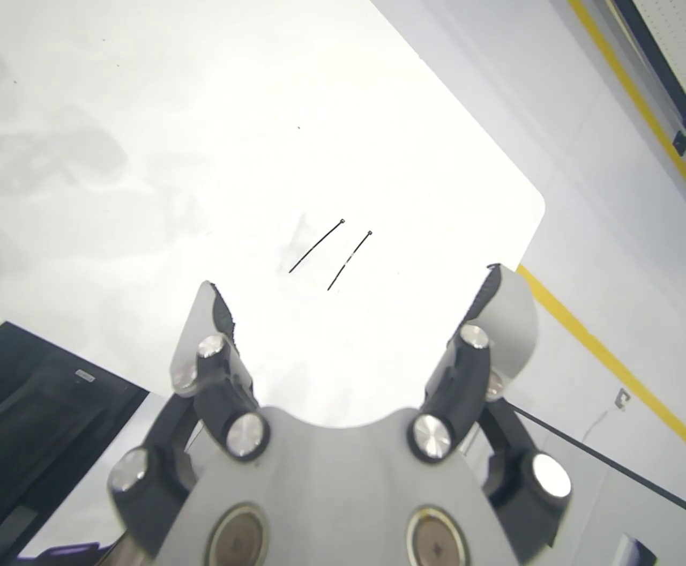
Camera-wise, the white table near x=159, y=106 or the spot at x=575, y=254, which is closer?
white table near x=159, y=106

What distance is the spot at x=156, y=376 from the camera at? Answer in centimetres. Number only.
27.2

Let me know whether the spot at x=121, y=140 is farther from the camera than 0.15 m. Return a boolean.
True

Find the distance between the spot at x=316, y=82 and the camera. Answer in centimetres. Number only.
32.4

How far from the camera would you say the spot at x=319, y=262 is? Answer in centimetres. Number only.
33.1

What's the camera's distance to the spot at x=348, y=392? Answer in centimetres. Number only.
34.0

